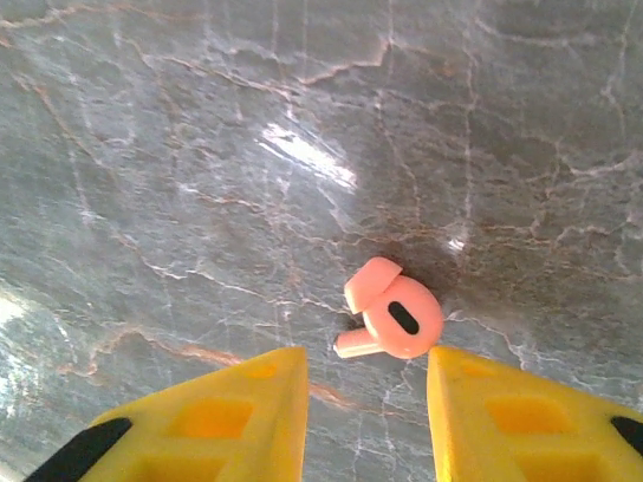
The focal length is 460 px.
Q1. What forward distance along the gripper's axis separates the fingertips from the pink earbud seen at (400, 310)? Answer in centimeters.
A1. 0.7

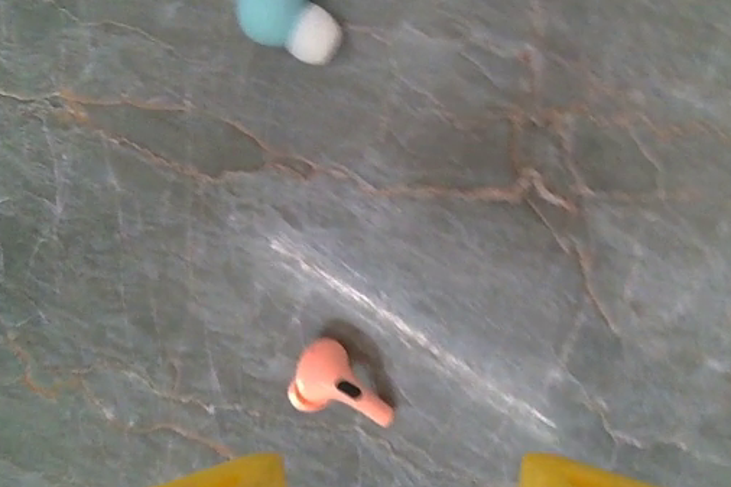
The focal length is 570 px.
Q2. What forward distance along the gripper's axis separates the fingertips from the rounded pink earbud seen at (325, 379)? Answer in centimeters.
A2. 5.4

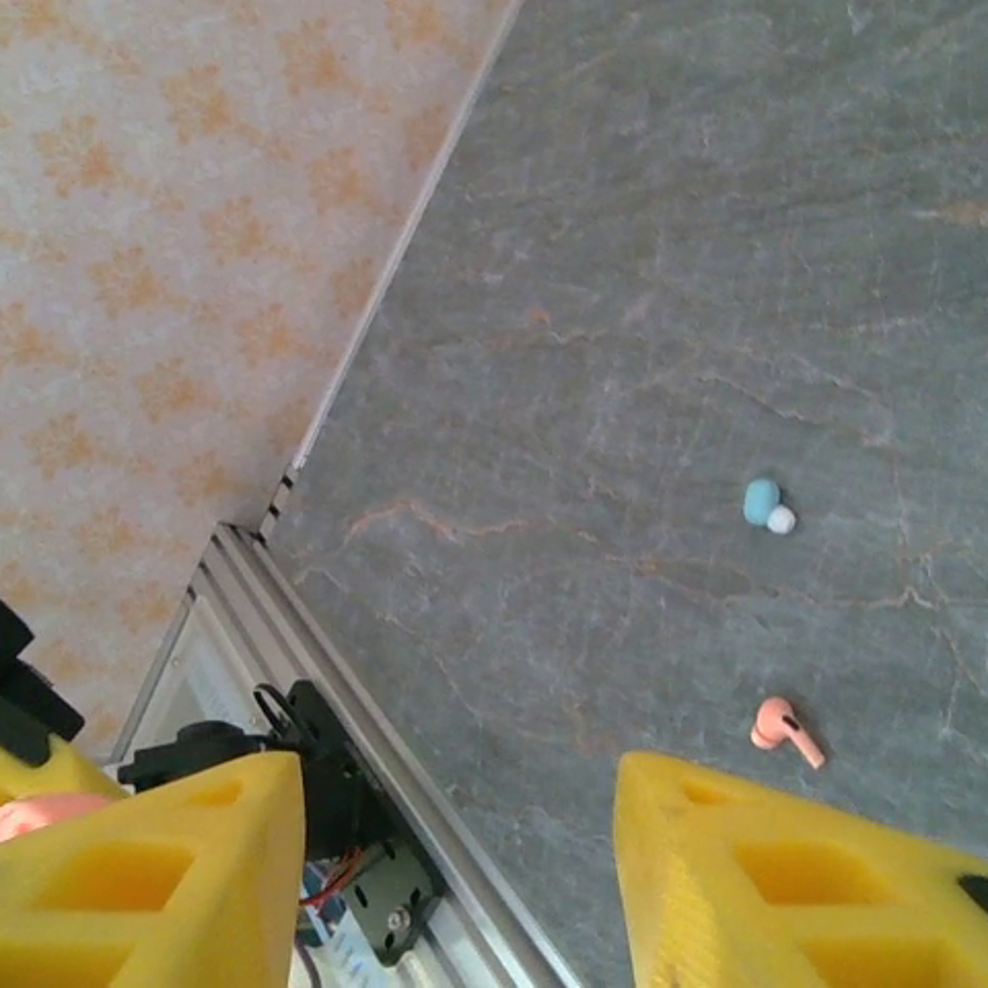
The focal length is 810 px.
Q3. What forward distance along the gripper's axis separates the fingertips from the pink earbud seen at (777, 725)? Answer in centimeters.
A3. 19.1

